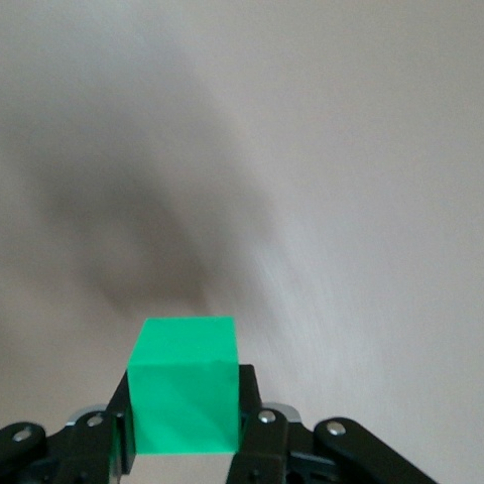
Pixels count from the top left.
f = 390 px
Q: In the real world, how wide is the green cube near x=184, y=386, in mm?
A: 36
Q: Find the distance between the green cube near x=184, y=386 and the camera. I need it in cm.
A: 12.7
